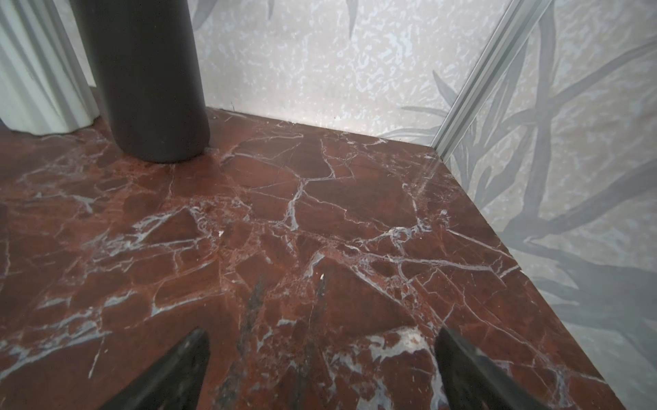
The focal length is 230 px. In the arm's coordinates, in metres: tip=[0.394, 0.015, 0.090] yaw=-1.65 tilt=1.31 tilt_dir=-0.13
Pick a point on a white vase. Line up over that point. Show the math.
White vase: pixel (46, 98)
Spot straight below the gripper: (294, 391)
Offset right in the image ~ -0.279 m
Offset up in the image ~ 0.216 m
Image right, in the arm's axes = (cos(yaw), sin(yaw)) = (cos(-1.65), sin(-1.65)) = (-0.079, -0.997)
Image up, in the arm's axes = (-sin(yaw), cos(yaw)) = (0.997, -0.079)
Move = offset right * image right + offset up * image up = -0.279 * (-0.079, -0.997) + 0.216 * (0.997, -0.079) = (0.237, 0.261) m
Goal = tip + move = (0.394, 0.015) + (0.237, 0.261) = (0.631, 0.276) m
Distance to move = sqrt(0.237**2 + 0.261**2) = 0.353 m
Lined up before moving (within 0.02 m)? 0.353 >= 0.02, so no
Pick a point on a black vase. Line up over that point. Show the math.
Black vase: pixel (138, 35)
Spot straight below the gripper: (294, 391)
Offset right in the image ~ -0.158 m
Offset up in the image ~ 0.196 m
Image right, in the arm's axes = (cos(yaw), sin(yaw)) = (cos(-1.65), sin(-1.65)) = (-0.079, -0.997)
Image up, in the arm's axes = (-sin(yaw), cos(yaw)) = (0.997, -0.079)
Move = offset right * image right + offset up * image up = -0.158 * (-0.079, -0.997) + 0.196 * (0.997, -0.079) = (0.208, 0.142) m
Goal = tip + move = (0.394, 0.015) + (0.208, 0.142) = (0.602, 0.157) m
Distance to move = sqrt(0.208**2 + 0.142**2) = 0.252 m
Lined up before moving (within 0.02 m)? 0.252 >= 0.02, so no
